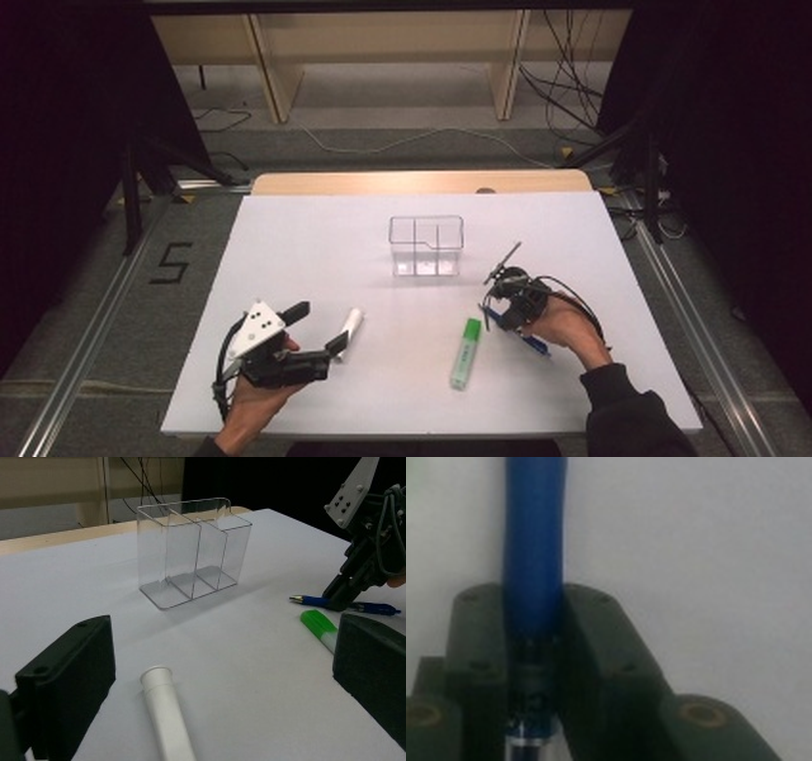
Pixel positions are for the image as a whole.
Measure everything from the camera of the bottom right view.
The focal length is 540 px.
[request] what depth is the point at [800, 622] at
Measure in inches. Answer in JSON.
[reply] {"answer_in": 5.0}
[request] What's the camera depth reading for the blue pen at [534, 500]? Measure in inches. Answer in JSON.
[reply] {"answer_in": 3.3}
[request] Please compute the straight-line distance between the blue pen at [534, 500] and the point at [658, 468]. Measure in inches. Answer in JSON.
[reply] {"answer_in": 1.6}
